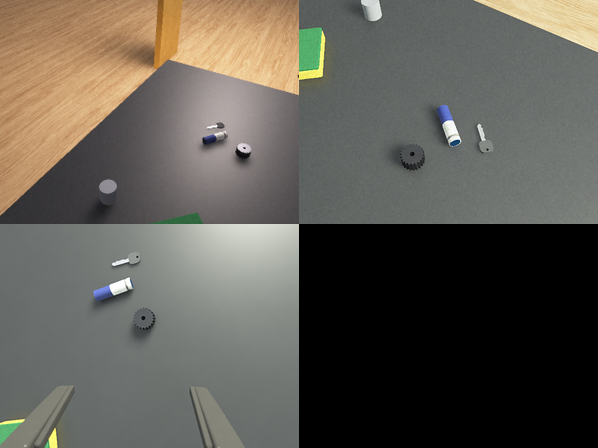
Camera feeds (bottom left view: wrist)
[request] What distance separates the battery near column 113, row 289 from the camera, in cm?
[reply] Approximately 36.8 centimeters.
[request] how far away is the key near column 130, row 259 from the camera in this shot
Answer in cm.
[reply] It's roughly 38.2 centimeters from the lens.
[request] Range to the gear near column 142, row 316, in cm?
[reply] Around 35.7 centimeters.
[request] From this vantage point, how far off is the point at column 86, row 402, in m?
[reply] 0.380 meters from the camera.
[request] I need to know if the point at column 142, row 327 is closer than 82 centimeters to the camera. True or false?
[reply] true
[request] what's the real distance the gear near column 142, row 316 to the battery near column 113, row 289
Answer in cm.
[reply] It's about 6.7 centimeters.
